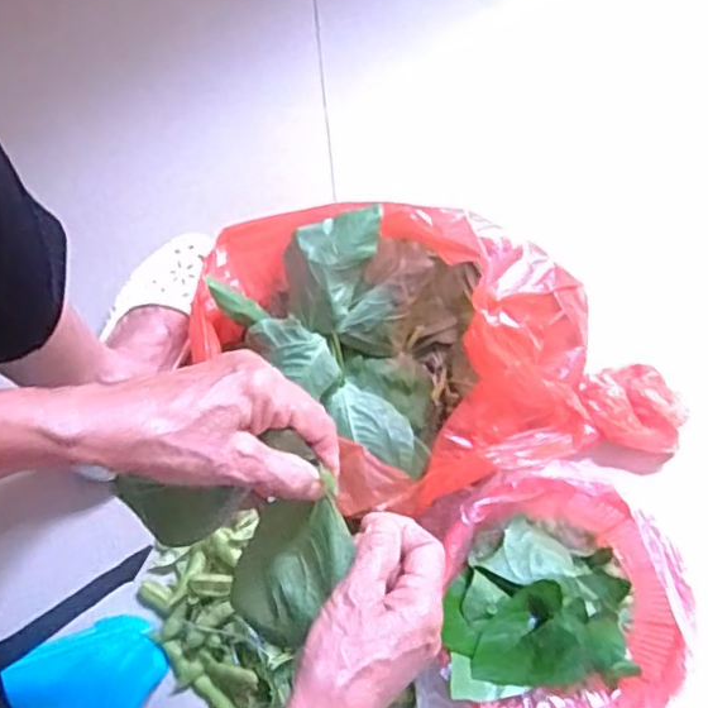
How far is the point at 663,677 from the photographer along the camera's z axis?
0.542 metres

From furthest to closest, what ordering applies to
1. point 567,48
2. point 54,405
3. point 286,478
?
point 567,48, point 286,478, point 54,405

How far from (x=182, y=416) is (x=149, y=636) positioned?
1.234 feet

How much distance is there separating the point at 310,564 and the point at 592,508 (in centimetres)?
29.9

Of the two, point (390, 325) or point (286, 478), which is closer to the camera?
point (286, 478)

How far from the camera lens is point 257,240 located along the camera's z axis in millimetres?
639

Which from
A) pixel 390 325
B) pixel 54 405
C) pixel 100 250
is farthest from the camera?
pixel 100 250

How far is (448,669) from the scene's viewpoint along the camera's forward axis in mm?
533

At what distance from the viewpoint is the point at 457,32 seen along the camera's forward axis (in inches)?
33.05

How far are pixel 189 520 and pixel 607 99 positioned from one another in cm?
67.7

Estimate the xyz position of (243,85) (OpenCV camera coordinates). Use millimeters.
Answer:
(-111, -267, 789)

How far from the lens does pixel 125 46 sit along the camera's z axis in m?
0.821

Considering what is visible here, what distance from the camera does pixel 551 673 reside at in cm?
54.4

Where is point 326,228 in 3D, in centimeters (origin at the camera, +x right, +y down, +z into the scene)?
(-2.1, -9.7, 60.4)

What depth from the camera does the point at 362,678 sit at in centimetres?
32.7

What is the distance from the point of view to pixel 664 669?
0.546 metres

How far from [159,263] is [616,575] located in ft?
1.556

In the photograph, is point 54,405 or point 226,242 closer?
point 54,405

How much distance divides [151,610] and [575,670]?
1.158 ft

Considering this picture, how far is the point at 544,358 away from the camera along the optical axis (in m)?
0.590

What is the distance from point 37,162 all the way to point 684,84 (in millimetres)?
683

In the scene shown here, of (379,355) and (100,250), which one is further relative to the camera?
(100,250)

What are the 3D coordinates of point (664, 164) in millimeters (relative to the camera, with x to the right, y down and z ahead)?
(341, -206, 855)
